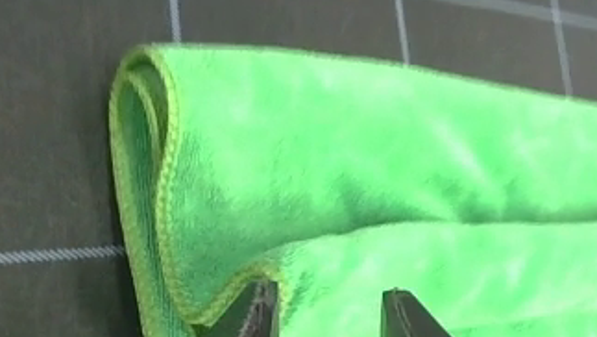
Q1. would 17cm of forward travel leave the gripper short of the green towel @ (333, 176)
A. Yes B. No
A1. B

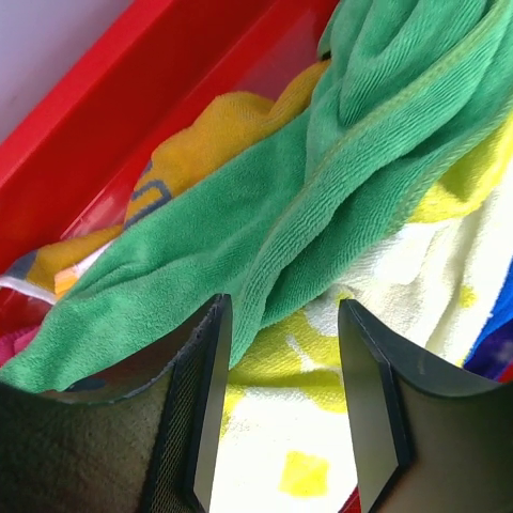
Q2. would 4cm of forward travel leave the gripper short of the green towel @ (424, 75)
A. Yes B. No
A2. A

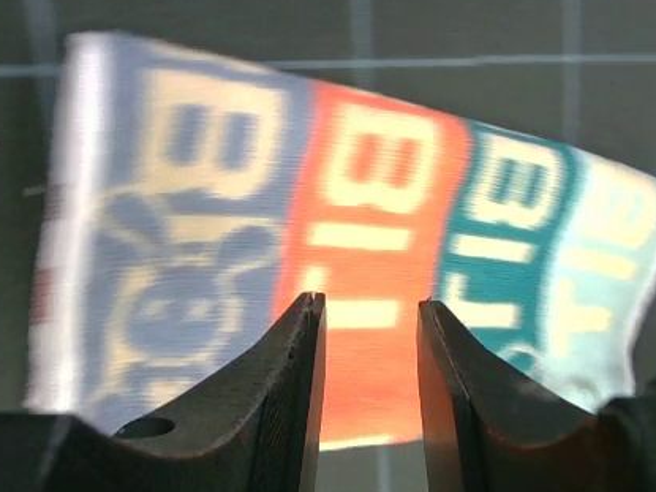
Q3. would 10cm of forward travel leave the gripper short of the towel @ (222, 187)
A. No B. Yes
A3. A

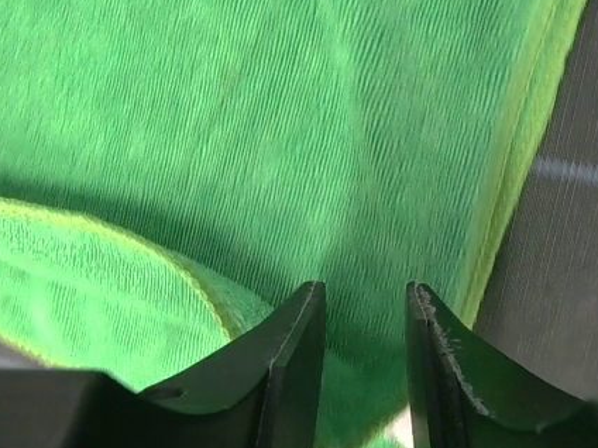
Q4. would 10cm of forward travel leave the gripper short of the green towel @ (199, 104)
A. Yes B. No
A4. B

